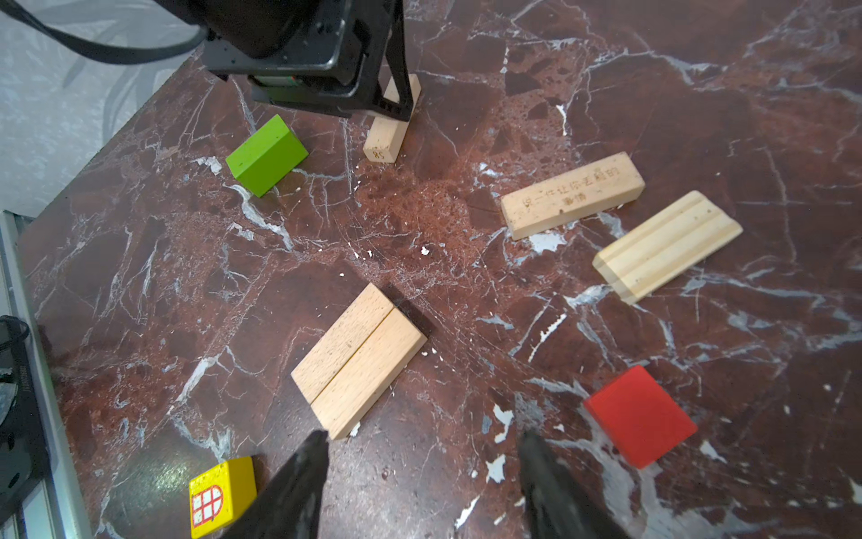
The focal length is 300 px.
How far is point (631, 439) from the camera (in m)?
0.133
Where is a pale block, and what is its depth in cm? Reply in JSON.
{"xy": [606, 184], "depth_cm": 17.8}
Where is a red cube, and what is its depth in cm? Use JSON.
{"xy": [644, 423], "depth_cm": 13.4}
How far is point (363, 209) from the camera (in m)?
0.243
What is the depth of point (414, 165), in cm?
24.3
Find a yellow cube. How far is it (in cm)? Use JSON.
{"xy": [222, 491], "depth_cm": 17.5}
